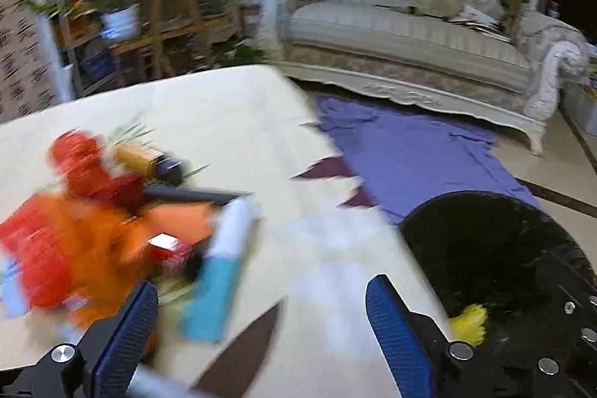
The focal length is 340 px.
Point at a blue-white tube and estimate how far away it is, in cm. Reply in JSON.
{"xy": [203, 323], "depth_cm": 16.6}
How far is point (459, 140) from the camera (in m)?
1.372
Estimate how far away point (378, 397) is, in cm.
13.1
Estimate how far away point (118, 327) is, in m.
0.084
